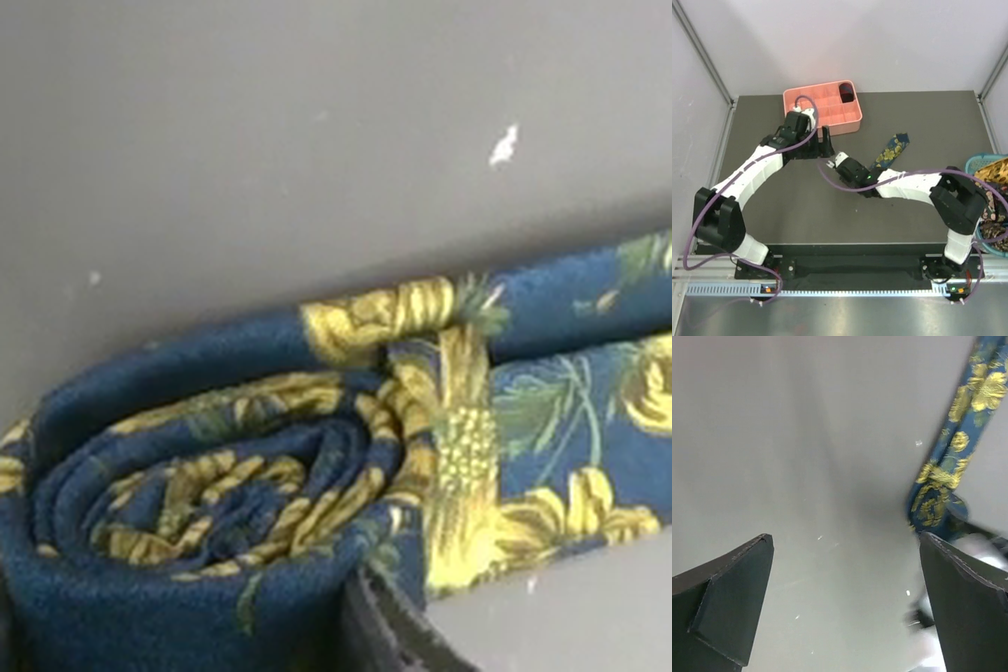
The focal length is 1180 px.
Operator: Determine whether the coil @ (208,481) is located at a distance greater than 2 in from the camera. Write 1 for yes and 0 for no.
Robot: 1
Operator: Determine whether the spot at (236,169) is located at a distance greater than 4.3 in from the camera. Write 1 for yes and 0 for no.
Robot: 1
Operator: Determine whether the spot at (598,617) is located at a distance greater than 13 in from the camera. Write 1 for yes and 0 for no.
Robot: 0
